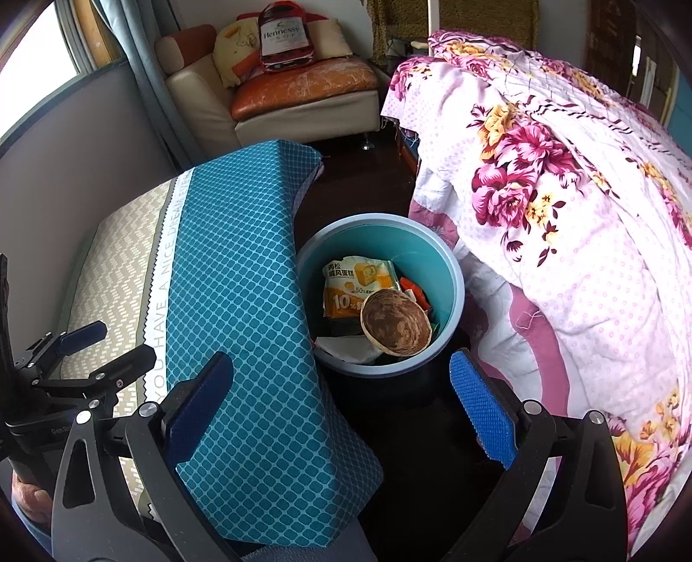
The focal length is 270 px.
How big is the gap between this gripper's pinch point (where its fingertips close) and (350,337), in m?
0.234

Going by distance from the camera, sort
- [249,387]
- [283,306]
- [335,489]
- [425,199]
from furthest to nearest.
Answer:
1. [425,199]
2. [283,306]
3. [249,387]
4. [335,489]

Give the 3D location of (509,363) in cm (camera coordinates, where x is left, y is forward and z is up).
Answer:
(-28.9, 37.6, -14.4)

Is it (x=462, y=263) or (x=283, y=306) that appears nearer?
(x=283, y=306)

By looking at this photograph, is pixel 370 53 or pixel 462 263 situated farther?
pixel 370 53

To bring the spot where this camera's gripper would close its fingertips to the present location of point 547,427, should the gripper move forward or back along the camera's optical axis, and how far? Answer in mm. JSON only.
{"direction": "back", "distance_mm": 78}

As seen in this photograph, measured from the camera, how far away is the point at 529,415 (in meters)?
0.059

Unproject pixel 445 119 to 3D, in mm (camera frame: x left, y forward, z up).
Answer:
(-190, 396, 292)

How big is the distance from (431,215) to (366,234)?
21.9 centimetres

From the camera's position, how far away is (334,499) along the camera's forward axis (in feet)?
0.569

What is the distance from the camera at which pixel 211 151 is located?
1.005m

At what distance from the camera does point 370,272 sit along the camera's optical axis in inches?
16.51

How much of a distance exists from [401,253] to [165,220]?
0.426 metres

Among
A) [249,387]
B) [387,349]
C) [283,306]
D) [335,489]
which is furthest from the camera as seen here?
[387,349]

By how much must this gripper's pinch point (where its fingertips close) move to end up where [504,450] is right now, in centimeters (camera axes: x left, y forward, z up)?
(-4.8, -7.3, -1.5)

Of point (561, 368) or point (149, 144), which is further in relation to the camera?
point (149, 144)

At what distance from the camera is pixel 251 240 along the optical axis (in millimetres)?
336

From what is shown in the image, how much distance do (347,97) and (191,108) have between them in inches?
25.82

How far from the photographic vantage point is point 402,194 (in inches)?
41.26

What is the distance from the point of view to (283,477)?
0.189 m

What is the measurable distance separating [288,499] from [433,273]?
0.361 meters

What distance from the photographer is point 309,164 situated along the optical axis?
54.7cm

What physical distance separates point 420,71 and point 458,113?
22.8 centimetres

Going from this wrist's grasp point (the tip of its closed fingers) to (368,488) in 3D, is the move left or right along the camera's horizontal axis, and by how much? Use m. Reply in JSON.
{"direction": "right", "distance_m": 0.029}

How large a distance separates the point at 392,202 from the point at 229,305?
88.9 centimetres

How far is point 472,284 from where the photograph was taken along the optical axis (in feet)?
1.505

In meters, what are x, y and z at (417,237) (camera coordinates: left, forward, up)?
(-0.113, 0.384, 0.063)
